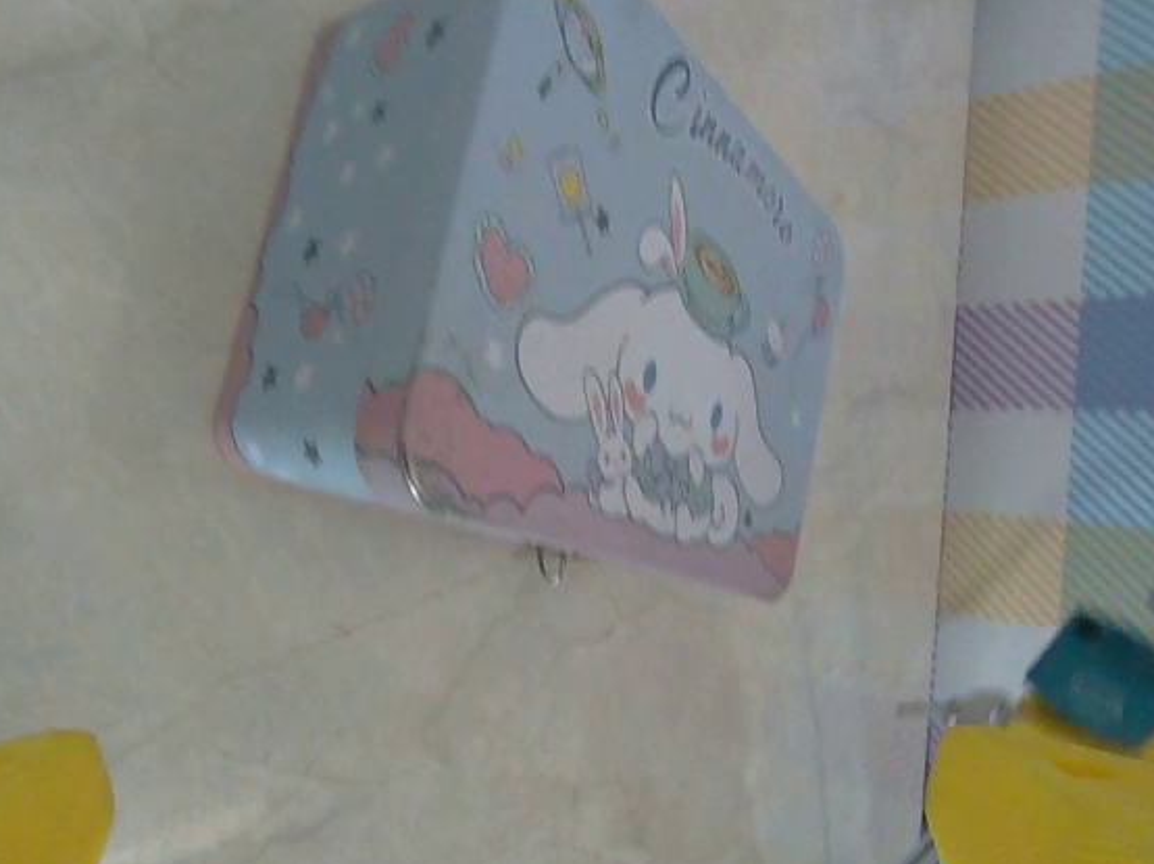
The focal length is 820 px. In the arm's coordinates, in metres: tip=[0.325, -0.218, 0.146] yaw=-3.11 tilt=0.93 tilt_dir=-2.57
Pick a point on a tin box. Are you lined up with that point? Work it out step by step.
Tin box: at (544, 273)
Going straight down, the gripper lands at: (74, 616)
Error right in the picture ≈ 0.063 m
Error up in the picture ≈ 0.072 m
Picture right, in the arm's axes = (cos(yaw), sin(yaw)) = (cos(-3.11), sin(-3.11)) = (-1.000, -0.032)
Picture up, in the arm's axes = (-sin(yaw), cos(yaw)) = (0.032, -1.000)
Move = error right × picture right + error up × picture up = 0.063 × (-1.000, -0.032) + 0.072 × (0.032, -1.000) = (-0.061, -0.074) m
Target = tip + move = (0.325, -0.218) + (-0.061, -0.074) = (0.264, -0.292) m
Length of the move = √((-0.061)² + (-0.074)²) = 0.096 m
Lined up (within 0.02 m)? 0.096 ≥ 0.02, so no
